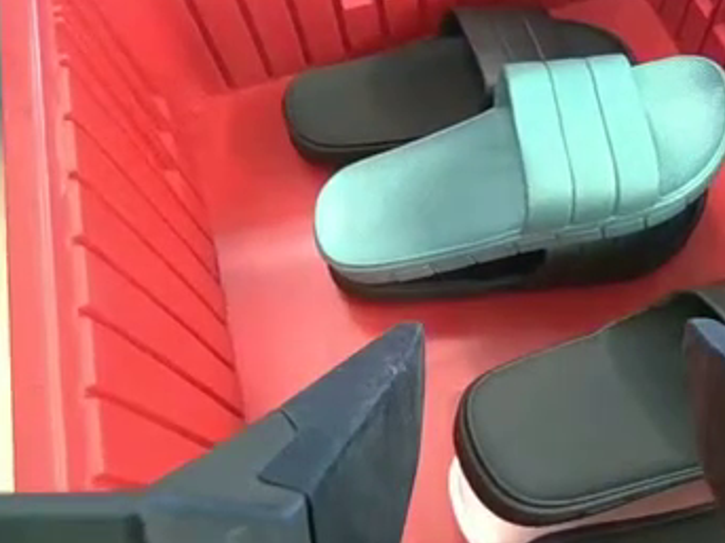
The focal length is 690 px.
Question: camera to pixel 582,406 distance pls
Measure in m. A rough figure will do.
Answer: 0.32m.

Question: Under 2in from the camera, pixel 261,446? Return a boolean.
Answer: False

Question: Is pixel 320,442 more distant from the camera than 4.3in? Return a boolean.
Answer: False

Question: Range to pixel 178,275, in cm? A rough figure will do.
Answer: 41cm.

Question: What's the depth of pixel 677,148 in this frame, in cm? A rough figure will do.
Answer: 35cm.

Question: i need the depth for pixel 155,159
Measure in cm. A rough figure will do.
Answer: 43cm.

